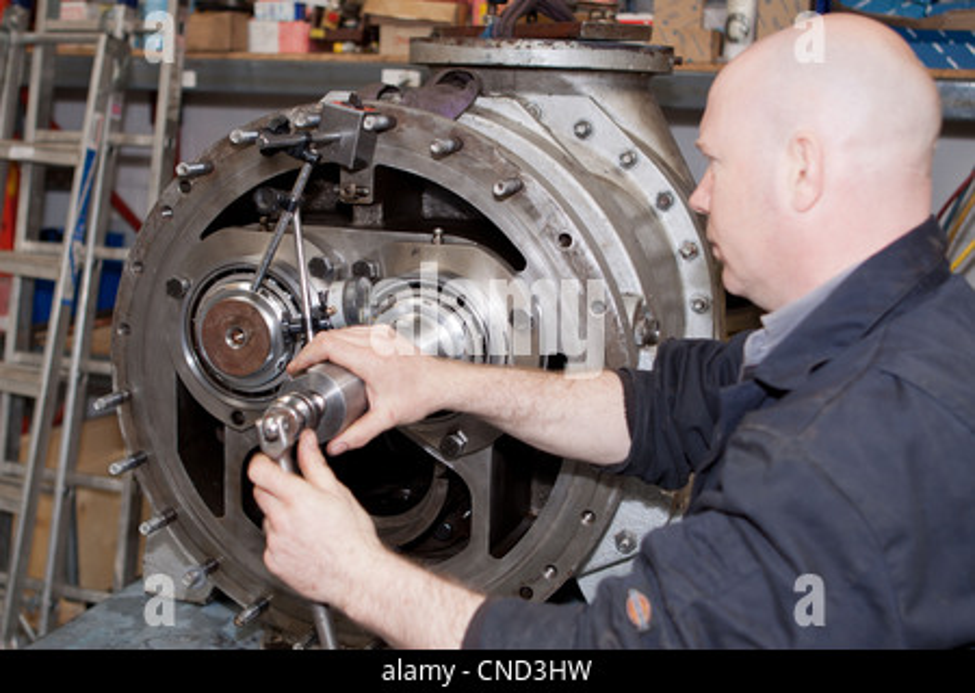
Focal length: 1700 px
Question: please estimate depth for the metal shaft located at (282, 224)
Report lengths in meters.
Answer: I'd say 1.452 meters.

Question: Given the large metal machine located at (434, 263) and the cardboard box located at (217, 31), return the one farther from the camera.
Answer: The cardboard box, by depth.

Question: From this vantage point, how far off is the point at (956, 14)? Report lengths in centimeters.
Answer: It's 204.1 centimeters away.

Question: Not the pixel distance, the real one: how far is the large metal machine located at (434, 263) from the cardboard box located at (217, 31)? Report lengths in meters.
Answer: The distance is about 1.031 meters.

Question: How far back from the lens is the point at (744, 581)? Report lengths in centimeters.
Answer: That's 114.6 centimeters.

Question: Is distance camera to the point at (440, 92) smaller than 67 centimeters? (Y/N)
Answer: N

